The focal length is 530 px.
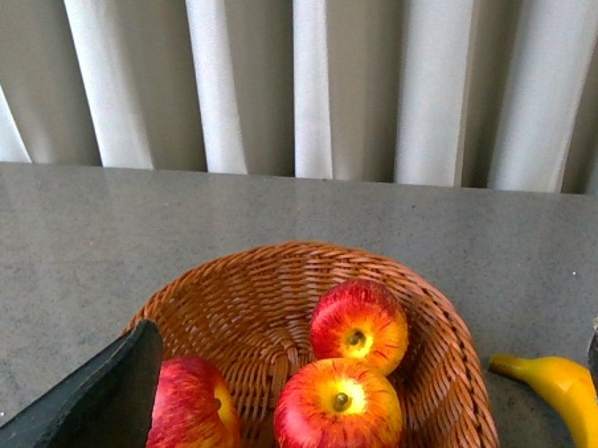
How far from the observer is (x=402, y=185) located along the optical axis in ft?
2.250

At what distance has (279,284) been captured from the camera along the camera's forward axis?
0.436 metres

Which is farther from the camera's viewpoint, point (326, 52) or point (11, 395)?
point (326, 52)

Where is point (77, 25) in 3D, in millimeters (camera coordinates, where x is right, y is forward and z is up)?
(-252, 612, 226)

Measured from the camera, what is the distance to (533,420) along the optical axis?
14.29 inches

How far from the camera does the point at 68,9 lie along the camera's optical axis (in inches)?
23.84

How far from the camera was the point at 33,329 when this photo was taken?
459 mm

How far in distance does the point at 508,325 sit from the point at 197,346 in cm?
26.4

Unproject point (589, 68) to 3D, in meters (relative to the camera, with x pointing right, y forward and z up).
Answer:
(0.327, 0.577, 0.175)

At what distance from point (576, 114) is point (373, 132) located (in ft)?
0.794

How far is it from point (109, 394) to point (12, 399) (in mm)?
379

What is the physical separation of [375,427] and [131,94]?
0.521 metres

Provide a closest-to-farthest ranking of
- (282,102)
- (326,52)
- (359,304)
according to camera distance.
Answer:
1. (359,304)
2. (326,52)
3. (282,102)

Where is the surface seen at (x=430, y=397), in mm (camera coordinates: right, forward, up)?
(87, 341, -114)

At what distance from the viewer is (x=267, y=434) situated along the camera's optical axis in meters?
0.342

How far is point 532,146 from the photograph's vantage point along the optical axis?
634 millimetres

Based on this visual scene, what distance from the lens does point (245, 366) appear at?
39.6 cm

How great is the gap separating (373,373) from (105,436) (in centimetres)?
25.0

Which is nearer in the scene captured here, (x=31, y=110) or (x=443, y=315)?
(x=443, y=315)

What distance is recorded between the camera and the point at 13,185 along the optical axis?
70.0 centimetres

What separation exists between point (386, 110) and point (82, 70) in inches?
14.84

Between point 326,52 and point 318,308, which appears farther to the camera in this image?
point 326,52

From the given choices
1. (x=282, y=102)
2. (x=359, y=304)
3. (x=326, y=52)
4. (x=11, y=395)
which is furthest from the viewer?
(x=282, y=102)
